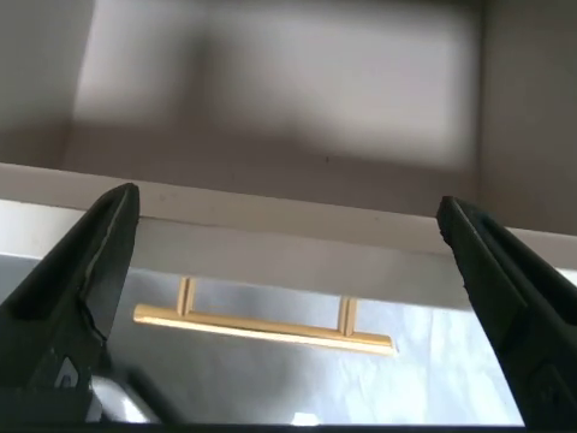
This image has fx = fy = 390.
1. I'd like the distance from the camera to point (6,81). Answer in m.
Roughly 0.205m.
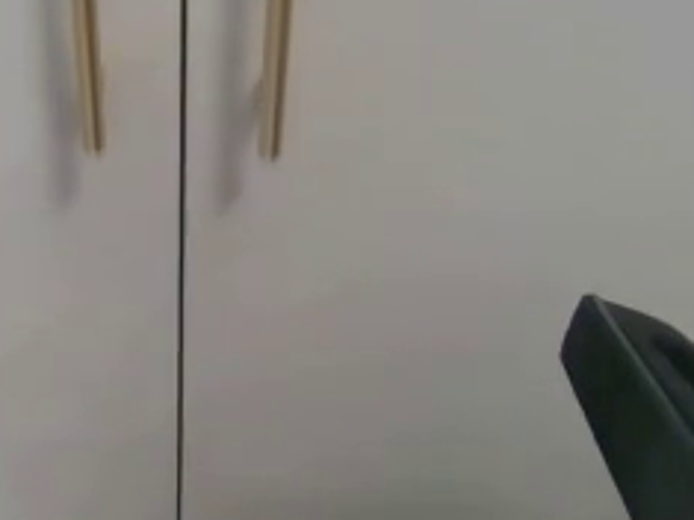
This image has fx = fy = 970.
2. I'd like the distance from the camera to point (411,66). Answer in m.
Roughly 0.393m.
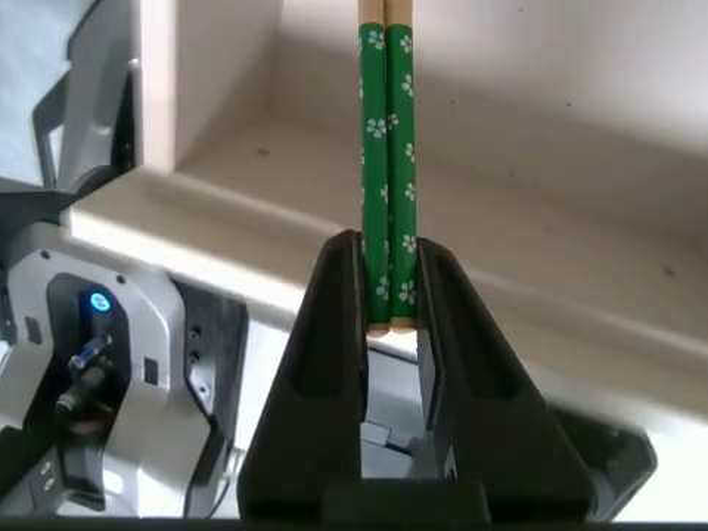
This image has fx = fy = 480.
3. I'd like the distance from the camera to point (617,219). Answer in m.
Roughly 0.332m.
